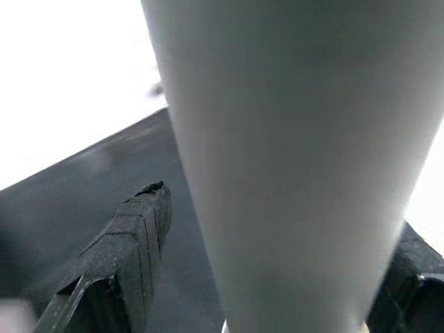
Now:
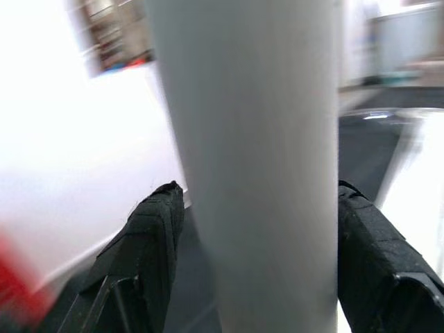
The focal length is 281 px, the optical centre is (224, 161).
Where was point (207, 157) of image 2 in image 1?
moved
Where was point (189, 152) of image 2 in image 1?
moved
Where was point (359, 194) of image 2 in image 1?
on the gripper
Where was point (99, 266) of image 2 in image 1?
on the gripper
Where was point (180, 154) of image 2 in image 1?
moved
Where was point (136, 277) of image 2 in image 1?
on the gripper
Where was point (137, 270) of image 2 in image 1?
on the gripper
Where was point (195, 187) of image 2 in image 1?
moved
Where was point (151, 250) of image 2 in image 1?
on the gripper
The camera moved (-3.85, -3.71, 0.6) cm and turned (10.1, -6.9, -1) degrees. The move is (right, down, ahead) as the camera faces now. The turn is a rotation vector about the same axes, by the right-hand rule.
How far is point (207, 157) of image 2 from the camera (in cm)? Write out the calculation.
Same point in image 1: it moved, so can't triangulate
Depth ≈ 6.0 cm
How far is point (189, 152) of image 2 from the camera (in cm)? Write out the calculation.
Same point in image 1: it moved, so can't triangulate
Depth ≈ 6.4 cm
